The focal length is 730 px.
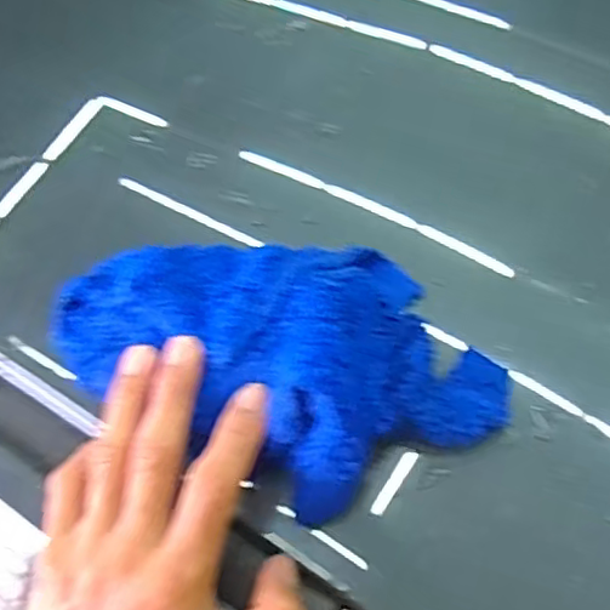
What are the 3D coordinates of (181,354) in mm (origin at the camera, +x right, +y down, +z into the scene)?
(-56, 23, 335)

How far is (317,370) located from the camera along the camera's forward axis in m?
0.296

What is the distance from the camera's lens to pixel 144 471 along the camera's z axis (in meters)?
0.320

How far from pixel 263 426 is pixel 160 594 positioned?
3.15 inches

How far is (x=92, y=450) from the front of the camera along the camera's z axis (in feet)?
1.115

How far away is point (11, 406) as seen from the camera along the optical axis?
15.69 inches

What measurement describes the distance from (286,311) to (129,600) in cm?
13.9

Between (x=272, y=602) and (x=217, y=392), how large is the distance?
9.3 cm

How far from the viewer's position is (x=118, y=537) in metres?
0.316

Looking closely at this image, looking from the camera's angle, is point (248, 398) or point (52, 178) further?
point (52, 178)

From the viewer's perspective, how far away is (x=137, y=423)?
326mm

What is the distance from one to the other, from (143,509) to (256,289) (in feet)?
0.363

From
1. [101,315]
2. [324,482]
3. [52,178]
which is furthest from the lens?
[52,178]

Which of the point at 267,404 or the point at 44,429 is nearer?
the point at 267,404

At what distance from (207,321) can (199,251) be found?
0.156ft

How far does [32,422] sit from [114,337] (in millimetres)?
76

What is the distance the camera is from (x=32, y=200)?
1622mm

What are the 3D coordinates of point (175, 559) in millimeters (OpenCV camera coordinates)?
(-53, 105, 302)

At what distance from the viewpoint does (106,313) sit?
0.371 m

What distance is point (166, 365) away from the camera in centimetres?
33.7

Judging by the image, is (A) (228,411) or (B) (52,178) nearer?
(A) (228,411)

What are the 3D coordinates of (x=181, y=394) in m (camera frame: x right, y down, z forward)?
(-0.055, 0.040, 0.330)

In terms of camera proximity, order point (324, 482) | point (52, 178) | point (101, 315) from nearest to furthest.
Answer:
point (324, 482), point (101, 315), point (52, 178)
